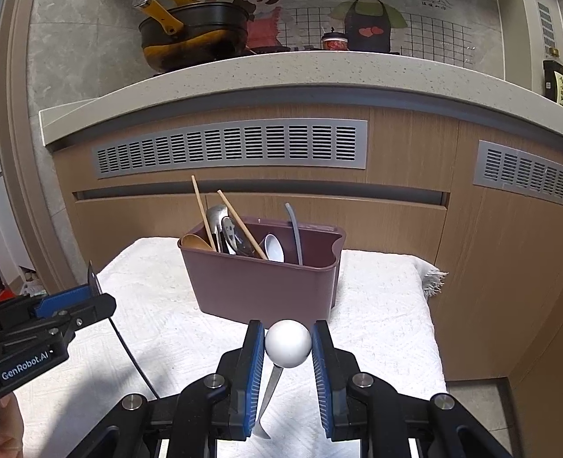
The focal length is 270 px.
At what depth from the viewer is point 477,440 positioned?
0.124ft

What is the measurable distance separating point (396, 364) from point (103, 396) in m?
0.33

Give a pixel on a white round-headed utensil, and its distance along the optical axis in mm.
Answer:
(288, 342), 104 mm

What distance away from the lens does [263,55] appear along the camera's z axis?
1.147 ft

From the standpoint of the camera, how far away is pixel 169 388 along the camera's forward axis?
9.34 inches

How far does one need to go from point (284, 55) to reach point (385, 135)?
7.65 inches

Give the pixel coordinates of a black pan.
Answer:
[196, 32]

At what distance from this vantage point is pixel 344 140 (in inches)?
15.96

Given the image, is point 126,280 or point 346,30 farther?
point 346,30

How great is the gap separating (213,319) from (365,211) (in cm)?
29.6

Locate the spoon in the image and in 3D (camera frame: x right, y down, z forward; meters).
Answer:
(92, 279), at (-0.161, 0.038, 0.188)

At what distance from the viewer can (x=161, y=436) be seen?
0.183 feet

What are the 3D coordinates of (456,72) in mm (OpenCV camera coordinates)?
(249, -237, 289)

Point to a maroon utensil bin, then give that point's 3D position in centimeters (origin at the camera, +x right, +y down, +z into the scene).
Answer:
(263, 287), at (-2.0, 6.2, 28.5)

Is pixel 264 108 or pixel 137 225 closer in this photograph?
pixel 264 108

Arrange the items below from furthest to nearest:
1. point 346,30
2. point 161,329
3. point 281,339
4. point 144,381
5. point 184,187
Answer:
point 346,30
point 184,187
point 161,329
point 144,381
point 281,339

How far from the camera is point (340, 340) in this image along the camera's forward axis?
0.966 ft

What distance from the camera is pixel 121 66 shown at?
73.5 centimetres

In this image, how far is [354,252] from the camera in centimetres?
47.2

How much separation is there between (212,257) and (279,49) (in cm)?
86.7

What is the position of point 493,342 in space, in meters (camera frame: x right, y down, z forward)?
(0.538, 0.272, 0.491)
